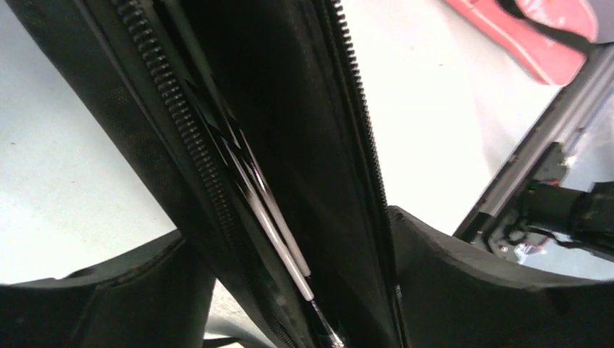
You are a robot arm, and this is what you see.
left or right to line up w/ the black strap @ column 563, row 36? The black strap @ column 563, row 36? right.
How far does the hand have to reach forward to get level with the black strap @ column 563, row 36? Around 0.278 meters forward.
